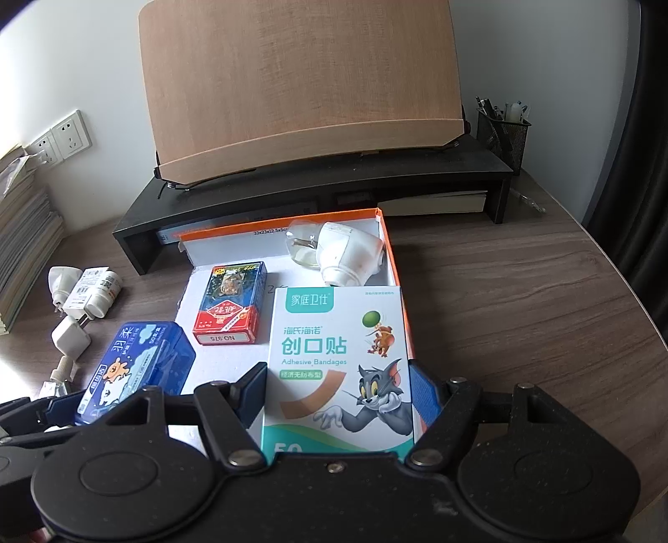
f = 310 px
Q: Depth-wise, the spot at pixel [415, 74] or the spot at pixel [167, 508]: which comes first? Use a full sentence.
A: Depth-wise, of the spot at pixel [415, 74] and the spot at pixel [167, 508], the nearer is the spot at pixel [167, 508].
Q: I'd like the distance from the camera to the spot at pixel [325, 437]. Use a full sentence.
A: The distance between the lens and the spot at pixel [325, 437] is 0.115m.
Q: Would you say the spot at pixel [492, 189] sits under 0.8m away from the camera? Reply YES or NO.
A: YES.
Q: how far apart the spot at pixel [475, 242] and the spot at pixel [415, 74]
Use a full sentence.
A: The actual distance between the spot at pixel [475, 242] and the spot at pixel [415, 74] is close to 0.213m.
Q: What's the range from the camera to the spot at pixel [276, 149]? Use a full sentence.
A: The range from the camera to the spot at pixel [276, 149] is 0.324m.
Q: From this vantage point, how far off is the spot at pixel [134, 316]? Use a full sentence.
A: The spot at pixel [134, 316] sits 0.312m from the camera.
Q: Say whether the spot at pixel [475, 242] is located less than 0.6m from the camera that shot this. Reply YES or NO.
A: YES.
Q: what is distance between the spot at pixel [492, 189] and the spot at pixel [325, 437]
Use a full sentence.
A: The Euclidean distance from the spot at pixel [492, 189] to the spot at pixel [325, 437] measures 0.346m.
